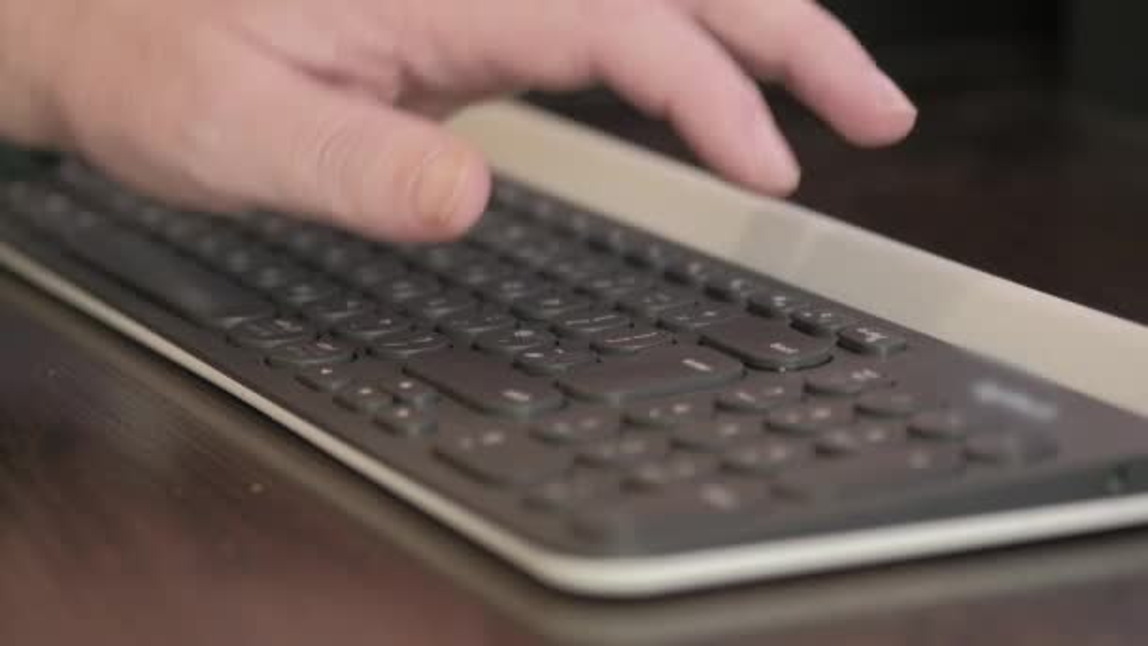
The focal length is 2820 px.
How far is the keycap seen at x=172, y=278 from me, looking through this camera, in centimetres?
~84.6cm
